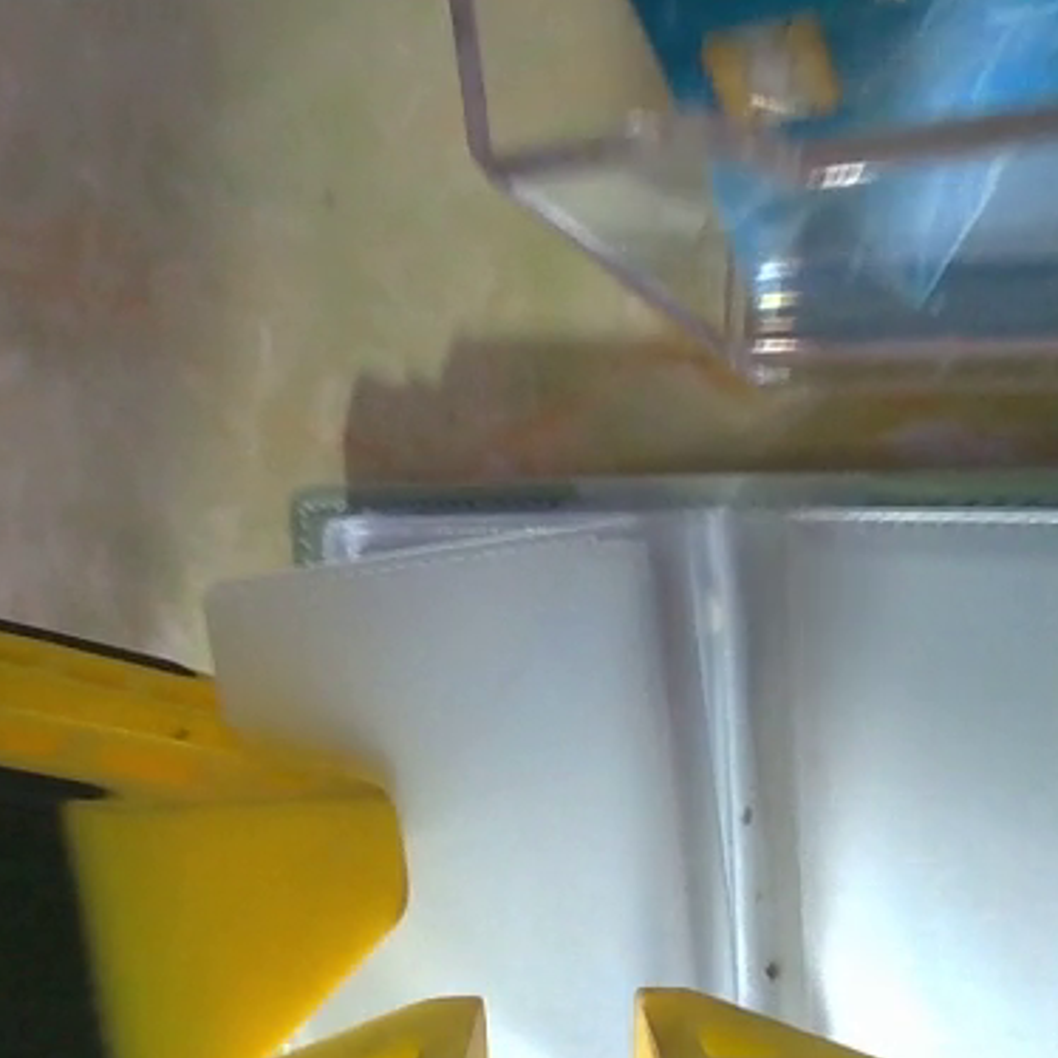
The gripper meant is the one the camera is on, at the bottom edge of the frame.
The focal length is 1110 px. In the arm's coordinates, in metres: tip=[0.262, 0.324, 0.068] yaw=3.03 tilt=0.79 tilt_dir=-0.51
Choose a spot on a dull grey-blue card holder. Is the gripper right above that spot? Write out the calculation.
Dull grey-blue card holder: at (1042, 785)
Going straight down, the gripper lands at: (829, 885)
Error right in the image ≈ 0.022 m
Error up in the image ≈ 0.016 m
Image right, in the arm's axes = (cos(yaw), sin(yaw)) = (cos(3.03), sin(3.03)) = (-0.994, 0.111)
Image up, in the arm's axes = (-sin(yaw), cos(yaw)) = (-0.111, -0.994)
Move = error right × image right + error up × image up = 0.022 × (-0.994, 0.111) + 0.016 × (-0.111, -0.994) = (-0.024, -0.013) m
New position = tip + move = (0.262, 0.324) + (-0.024, -0.013) = (0.238, 0.311) m
Distance to move = √((-0.024)² + (-0.013)²) = 0.027 m
Lined up (within 0.02 m)? 0.027 ≥ 0.02, so no
